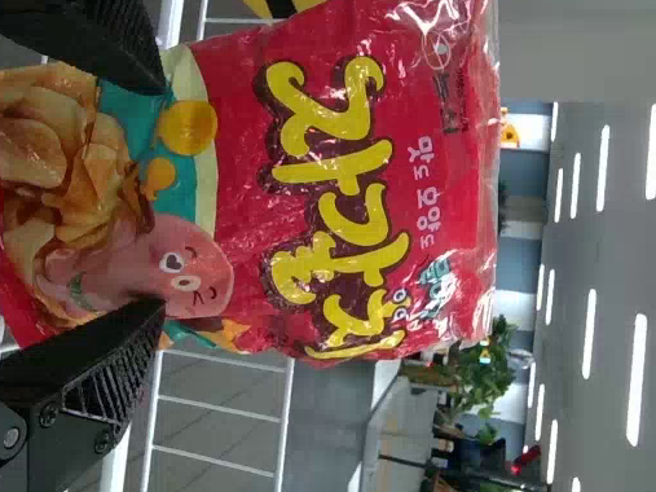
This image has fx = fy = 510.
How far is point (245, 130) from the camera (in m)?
0.173
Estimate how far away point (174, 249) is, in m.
0.174
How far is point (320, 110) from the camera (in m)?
0.177
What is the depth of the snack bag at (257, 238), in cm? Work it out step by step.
Actual size ≈ 12.3 cm
Edges: (214, 38), (282, 350)
Size in the image = √((282 - 214)² + (350 - 38)²) = 319 px
Distance from the camera = focal length × actual size / size in the image = 510 × 12.3 / 319 = 19.7 cm
